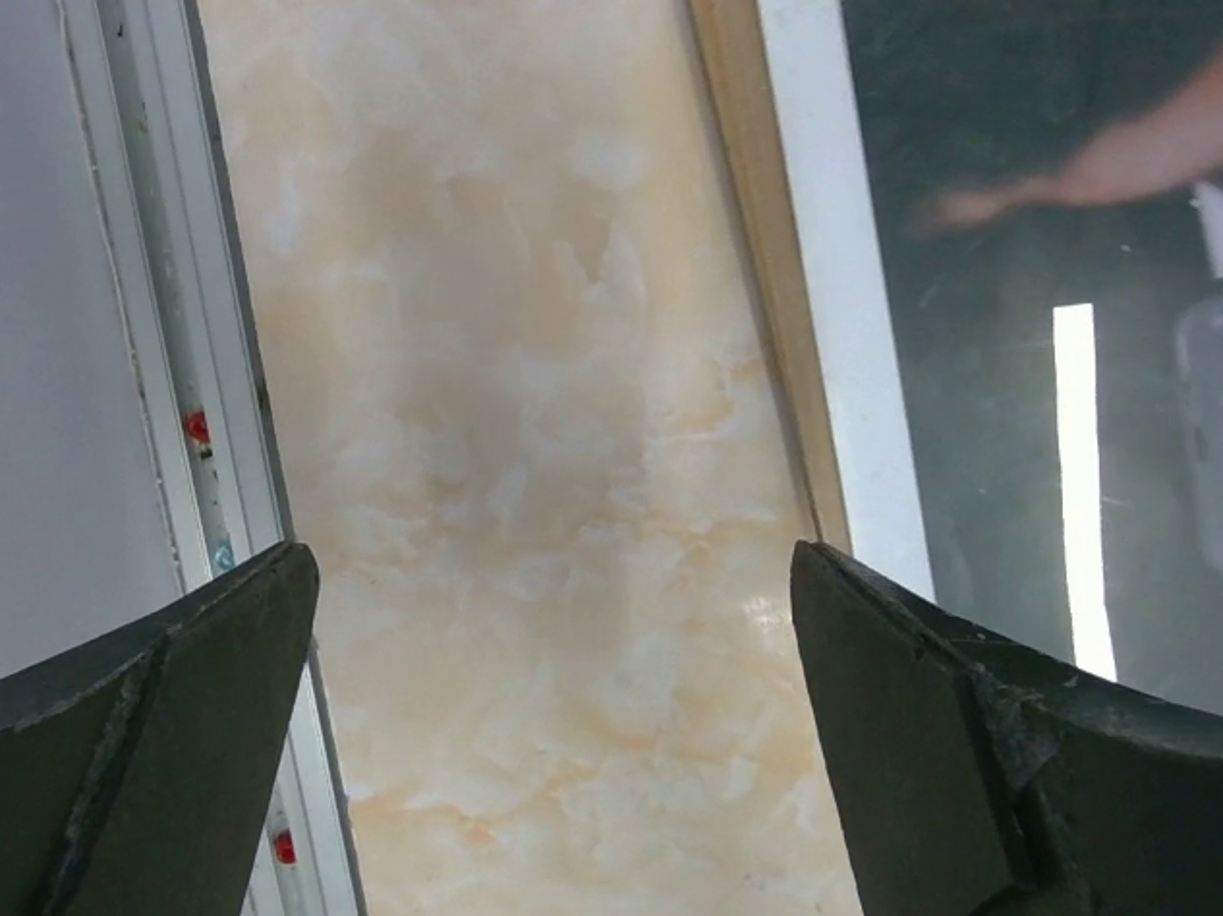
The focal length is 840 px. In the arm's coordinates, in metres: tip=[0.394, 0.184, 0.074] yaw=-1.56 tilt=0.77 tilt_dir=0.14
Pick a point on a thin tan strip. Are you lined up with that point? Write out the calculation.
Thin tan strip: at (750, 229)
Spot straight below the gripper: (578, 517)
Error right in the image ≈ 0.039 m
Error up in the image ≈ 0.066 m
Image right, in the arm's axes = (cos(yaw), sin(yaw)) = (cos(-1.56), sin(-1.56)) = (0.011, -1.000)
Image up, in the arm's axes = (-sin(yaw), cos(yaw)) = (1.000, 0.011)
Move = error right × image right + error up × image up = 0.039 × (0.011, -1.000) + 0.066 × (1.000, 0.011) = (0.066, -0.038) m
Target = tip + move = (0.394, 0.184) + (0.066, -0.038) = (0.460, 0.146) m
Distance to move = √(0.066² + (-0.038)²) = 0.076 m
Lined up (within 0.02 m)? 0.076 ≥ 0.02, so no
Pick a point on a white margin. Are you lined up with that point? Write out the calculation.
White margin: at (858, 286)
Spot straight below the gripper: (578, 517)
Error right in the image ≈ 0.062 m
Error up in the image ≈ 0.053 m
Image right, in the arm's axes = (cos(yaw), sin(yaw)) = (cos(-1.56), sin(-1.56)) = (0.011, -1.000)
Image up, in the arm's axes = (-sin(yaw), cos(yaw)) = (1.000, 0.011)
Move = error right × image right + error up × image up = 0.062 × (0.011, -1.000) + 0.053 × (1.000, 0.011) = (0.054, -0.061) m
Target = tip + move = (0.394, 0.184) + (0.054, -0.061) = (0.448, 0.123) m
Distance to move = √(0.054² + (-0.061)²) = 0.081 m
Lined up (within 0.02 m)? 0.081 ≥ 0.02, so no
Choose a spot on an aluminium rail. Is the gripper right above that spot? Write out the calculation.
Aluminium rail: at (172, 381)
Spot straight below the gripper: (578, 517)
Error right in the image ≈ -0.126 m
Error up in the image ≈ 0.031 m
Image right, in the arm's axes = (cos(yaw), sin(yaw)) = (cos(-1.56), sin(-1.56)) = (0.011, -1.000)
Image up, in the arm's axes = (-sin(yaw), cos(yaw)) = (1.000, 0.011)
Move = error right × image right + error up × image up = -0.126 × (0.011, -1.000) + 0.031 × (1.000, 0.011) = (0.030, 0.126) m
Target = tip + move = (0.394, 0.184) + (0.030, 0.126) = (0.424, 0.310) m
Distance to move = √(0.030² + 0.126²) = 0.130 m
Lined up (within 0.02 m)? 0.130 ≥ 0.02, so no
